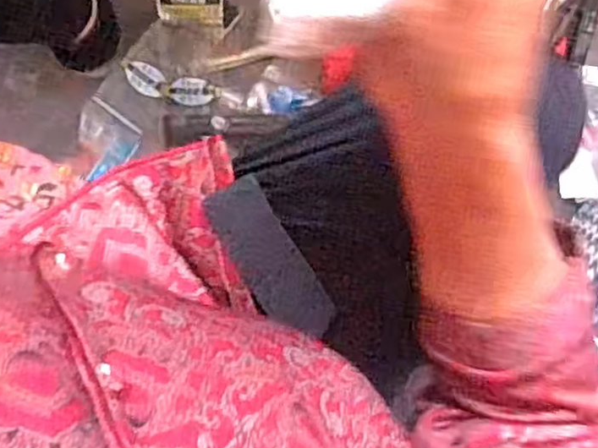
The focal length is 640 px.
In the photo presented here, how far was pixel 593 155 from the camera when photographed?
707 mm

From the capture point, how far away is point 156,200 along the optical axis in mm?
377

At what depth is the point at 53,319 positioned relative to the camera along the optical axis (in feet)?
0.800

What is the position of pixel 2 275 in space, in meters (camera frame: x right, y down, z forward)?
(-0.113, 0.016, 0.290)

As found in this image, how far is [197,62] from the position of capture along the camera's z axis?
71.8cm

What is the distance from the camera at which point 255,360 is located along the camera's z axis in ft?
0.868

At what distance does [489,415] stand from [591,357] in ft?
0.174

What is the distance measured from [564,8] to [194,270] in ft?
1.783

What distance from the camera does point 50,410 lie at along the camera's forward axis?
0.201 metres

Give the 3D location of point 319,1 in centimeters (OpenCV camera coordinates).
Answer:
(0.6, -6.4, 17.7)

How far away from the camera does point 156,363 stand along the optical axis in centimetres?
25.2

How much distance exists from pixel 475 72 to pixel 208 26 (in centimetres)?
57.1

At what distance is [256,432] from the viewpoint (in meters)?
0.237

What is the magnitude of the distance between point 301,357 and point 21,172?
0.198 meters

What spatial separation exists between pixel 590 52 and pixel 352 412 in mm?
609

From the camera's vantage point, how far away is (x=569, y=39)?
0.676 metres

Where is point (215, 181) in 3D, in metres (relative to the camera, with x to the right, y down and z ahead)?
(-0.043, -0.026, 0.366)
